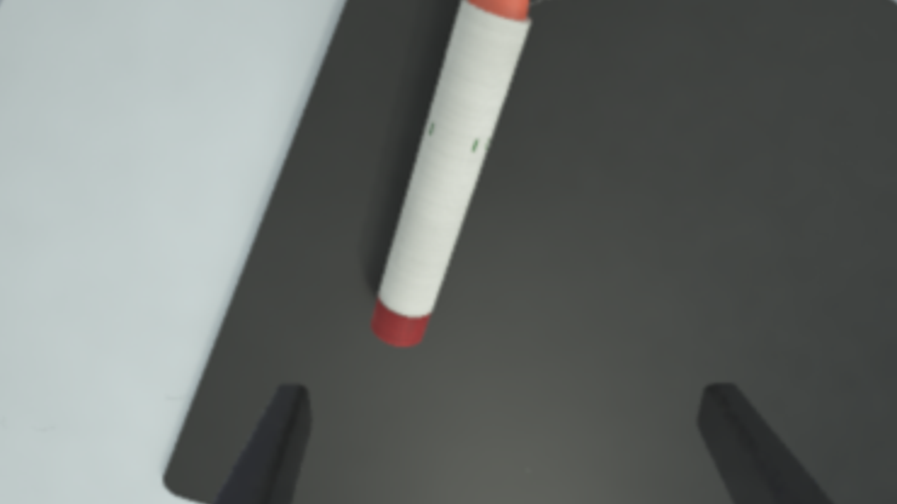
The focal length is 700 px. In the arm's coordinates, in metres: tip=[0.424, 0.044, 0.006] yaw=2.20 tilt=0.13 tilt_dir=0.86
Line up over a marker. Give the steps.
Marker: pixel (459, 127)
Going straight down, the gripper lands at: (478, 209)
Error right in the image ≈ -0.006 m
Error up in the image ≈ 0.031 m
Image right, in the arm's axes = (cos(yaw), sin(yaw)) = (cos(2.20), sin(2.20)) = (-0.589, 0.808)
Image up, in the arm's axes = (-sin(yaw), cos(yaw)) = (-0.808, -0.589)
Move = error right * image right + error up * image up = -0.006 * (-0.589, 0.808) + 0.031 * (-0.808, -0.589) = (-0.022, -0.023) m
New position = tip + move = (0.424, 0.044) + (-0.022, -0.023) = (0.402, 0.021) m
Length of the move = sqrt((-0.022)^2 + (-0.023)^2) = 0.032 m
Lined up before moving (within 0.02 m)? 0.032 >= 0.02, so no
